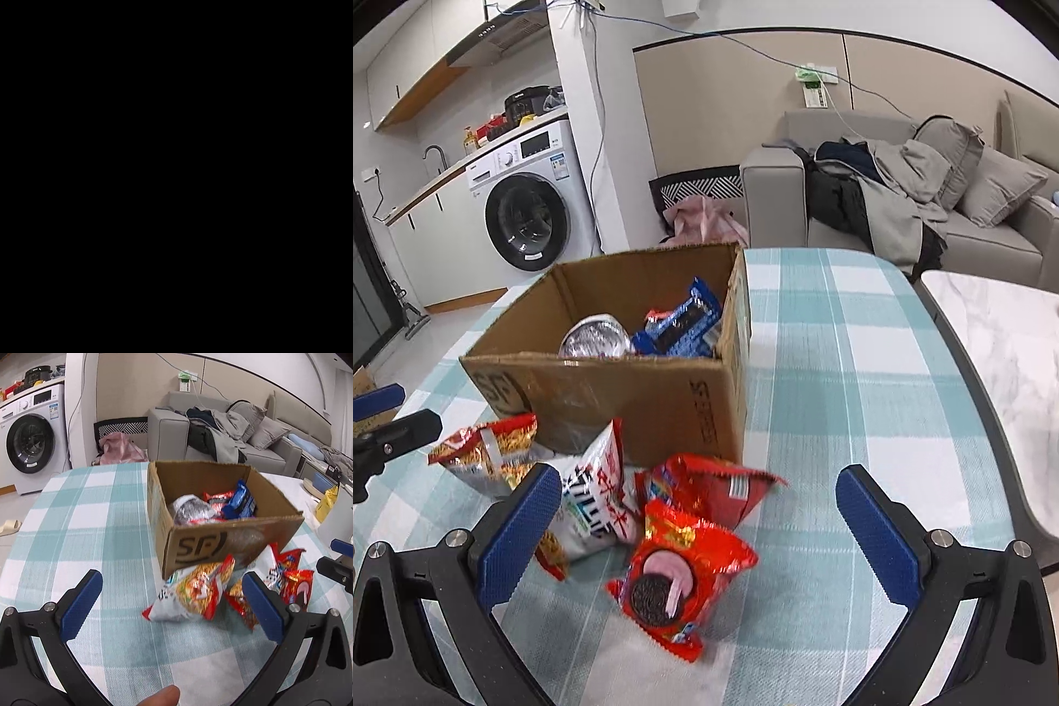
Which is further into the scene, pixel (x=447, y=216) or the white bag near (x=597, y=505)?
Pixel (x=447, y=216).
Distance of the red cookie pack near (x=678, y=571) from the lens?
135 mm.
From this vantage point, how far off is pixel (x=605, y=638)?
137 mm.
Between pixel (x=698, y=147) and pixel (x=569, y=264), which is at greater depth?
Pixel (x=698, y=147).
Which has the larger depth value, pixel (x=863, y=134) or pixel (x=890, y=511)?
Pixel (x=863, y=134).
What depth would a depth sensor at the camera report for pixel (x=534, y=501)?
82 mm.
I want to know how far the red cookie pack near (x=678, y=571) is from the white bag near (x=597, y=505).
57 mm.
